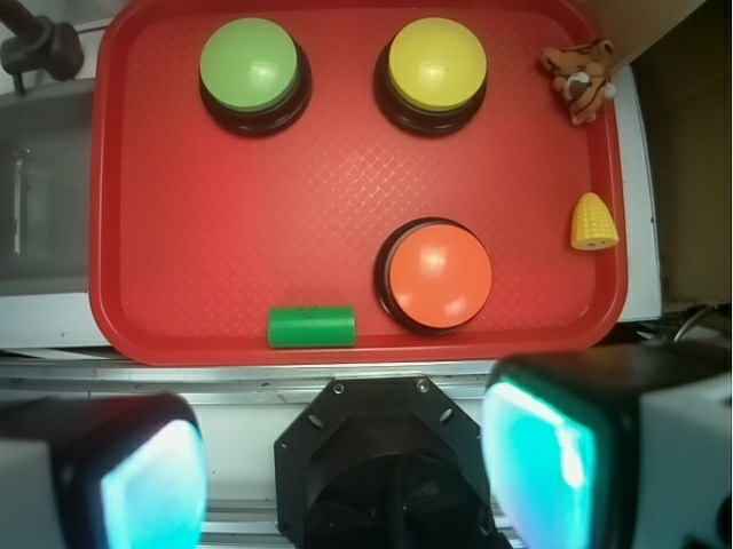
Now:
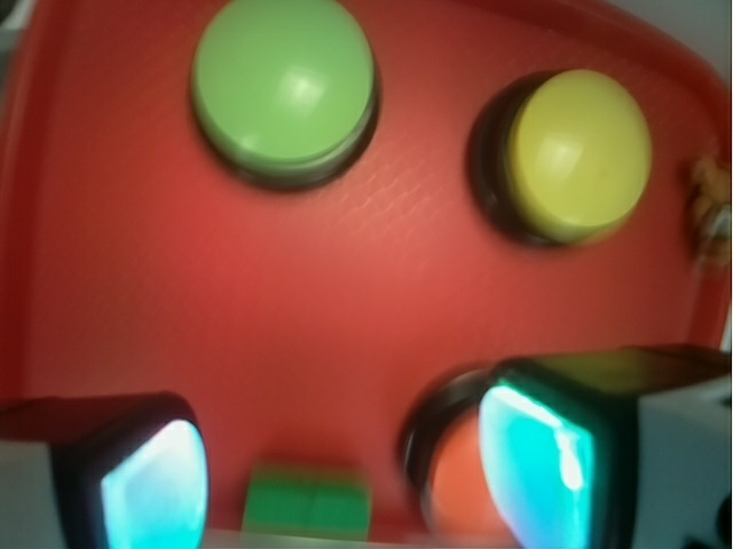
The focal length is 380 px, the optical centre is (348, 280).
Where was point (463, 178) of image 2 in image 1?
[374, 106]
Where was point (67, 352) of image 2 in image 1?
[146, 260]
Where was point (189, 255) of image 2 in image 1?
[213, 186]
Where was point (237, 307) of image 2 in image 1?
[247, 211]
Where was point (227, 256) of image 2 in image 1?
[236, 182]
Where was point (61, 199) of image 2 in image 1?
[134, 169]
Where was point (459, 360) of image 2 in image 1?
[399, 221]
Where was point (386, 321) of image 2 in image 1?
[343, 203]
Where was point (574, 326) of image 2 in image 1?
[480, 185]
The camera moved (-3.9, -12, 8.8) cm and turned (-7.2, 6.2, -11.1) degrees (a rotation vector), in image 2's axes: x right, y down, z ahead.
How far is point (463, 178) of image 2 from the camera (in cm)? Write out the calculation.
In image 1: (374, 106)
Lens distortion: small
Corrected for the turn = (374, 106) rotated by (7.2, -6.2, 11.1) degrees = (373, 51)
Disparity in y = 51 - 178 = -127 px
Pixels from centre = 51 - 280 = -229 px
Depth = (focal length × move down - pixels from centre × move ahead) / disparity = (380 × (-12) - (-229) × 8.8) / (-127) = (-4560 - (-2015.2)) / (-127) = -2544.8 / (-127) = 20.0 cm
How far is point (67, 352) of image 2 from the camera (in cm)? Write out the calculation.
In image 1: (146, 260)
Lens distortion: too large to triangulate
Depth ≈ 17.9 cm
